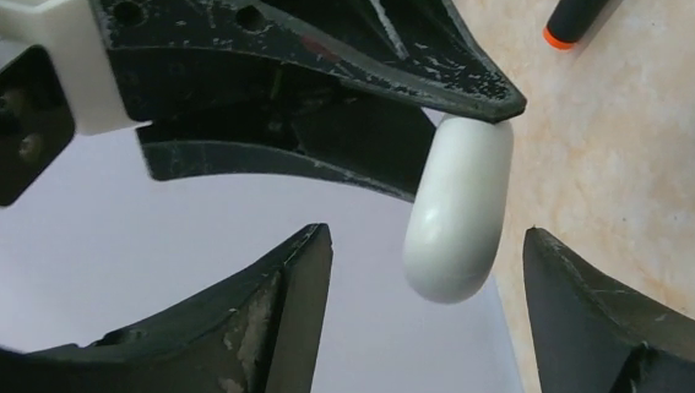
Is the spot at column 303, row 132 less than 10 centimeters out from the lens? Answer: no
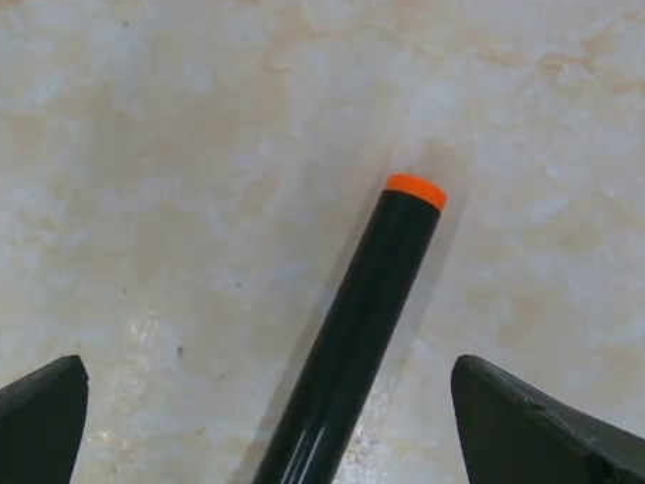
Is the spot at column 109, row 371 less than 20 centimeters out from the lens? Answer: no
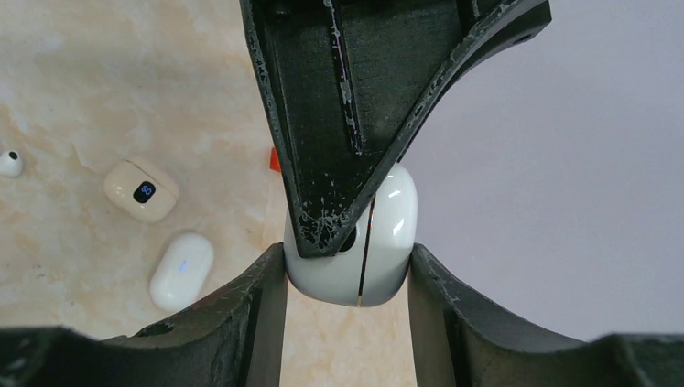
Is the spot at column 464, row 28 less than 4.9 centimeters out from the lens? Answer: no
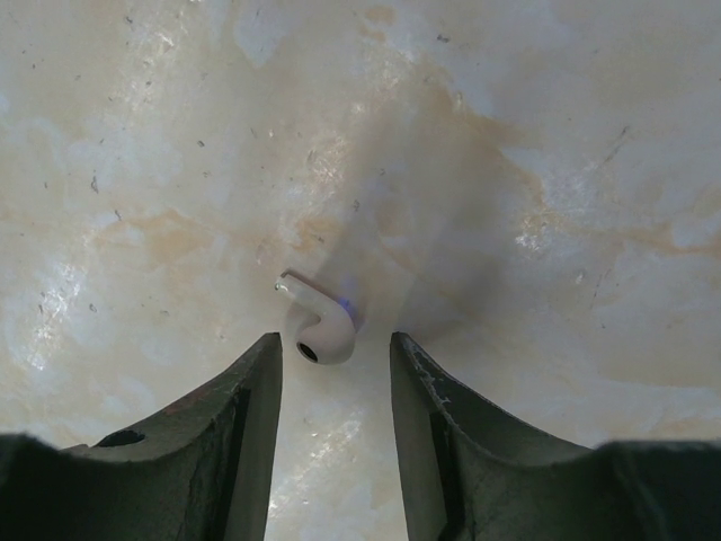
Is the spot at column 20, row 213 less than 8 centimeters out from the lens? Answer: no
